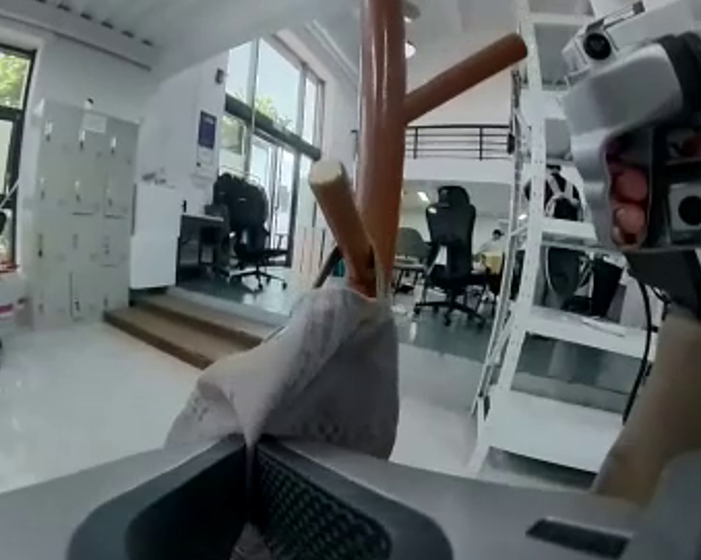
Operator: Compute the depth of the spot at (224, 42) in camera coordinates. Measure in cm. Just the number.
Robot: 232.1
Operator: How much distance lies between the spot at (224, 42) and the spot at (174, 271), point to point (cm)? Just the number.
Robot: 236.9
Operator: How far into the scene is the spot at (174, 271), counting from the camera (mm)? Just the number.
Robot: 2898
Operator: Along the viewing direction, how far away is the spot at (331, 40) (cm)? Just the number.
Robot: 552.7
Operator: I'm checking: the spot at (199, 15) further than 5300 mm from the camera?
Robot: no
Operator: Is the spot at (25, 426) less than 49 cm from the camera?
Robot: no
